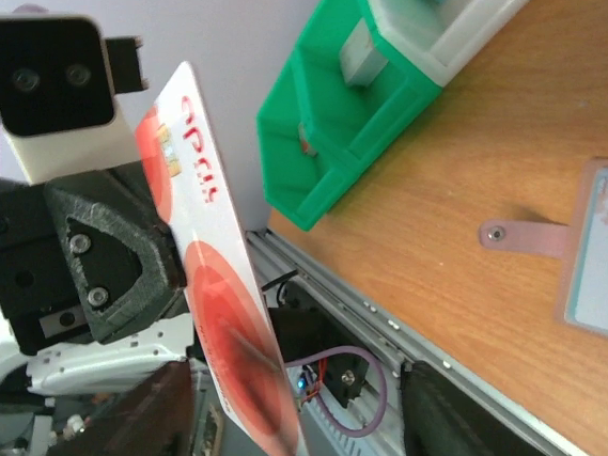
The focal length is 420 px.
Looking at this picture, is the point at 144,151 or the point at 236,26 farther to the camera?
the point at 236,26

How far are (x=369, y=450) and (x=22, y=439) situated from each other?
0.70 meters

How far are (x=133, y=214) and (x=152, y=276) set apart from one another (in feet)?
0.07

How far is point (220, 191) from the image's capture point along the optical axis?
7.8 cm

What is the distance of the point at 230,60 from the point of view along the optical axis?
679 millimetres

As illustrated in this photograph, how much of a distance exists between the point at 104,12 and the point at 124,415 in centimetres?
67.3

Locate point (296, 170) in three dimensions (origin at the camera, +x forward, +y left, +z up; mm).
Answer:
(559, 10, 76)

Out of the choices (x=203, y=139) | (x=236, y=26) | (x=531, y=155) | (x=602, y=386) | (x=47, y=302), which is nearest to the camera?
(x=203, y=139)

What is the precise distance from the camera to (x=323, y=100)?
0.46 metres

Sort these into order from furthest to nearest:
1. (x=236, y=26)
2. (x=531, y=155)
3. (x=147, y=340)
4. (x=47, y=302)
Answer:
(x=236, y=26) → (x=147, y=340) → (x=531, y=155) → (x=47, y=302)

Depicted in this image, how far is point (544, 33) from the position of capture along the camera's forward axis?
0.30 metres

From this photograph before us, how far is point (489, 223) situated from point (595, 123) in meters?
0.09

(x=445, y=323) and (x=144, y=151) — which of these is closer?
(x=144, y=151)

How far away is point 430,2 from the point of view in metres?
0.40

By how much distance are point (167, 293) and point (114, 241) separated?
0.05 meters

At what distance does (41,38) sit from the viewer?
15.2 cm

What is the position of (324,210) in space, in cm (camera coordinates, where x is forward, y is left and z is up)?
(49.1, -2.3, 2.0)

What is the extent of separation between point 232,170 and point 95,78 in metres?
0.57

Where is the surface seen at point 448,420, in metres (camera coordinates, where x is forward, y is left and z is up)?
(0.063, -0.022, -0.029)

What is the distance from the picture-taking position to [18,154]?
0.534 feet

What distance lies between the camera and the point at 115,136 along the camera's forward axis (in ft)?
0.59

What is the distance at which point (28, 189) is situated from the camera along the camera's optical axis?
0.15 meters

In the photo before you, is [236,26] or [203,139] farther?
[236,26]
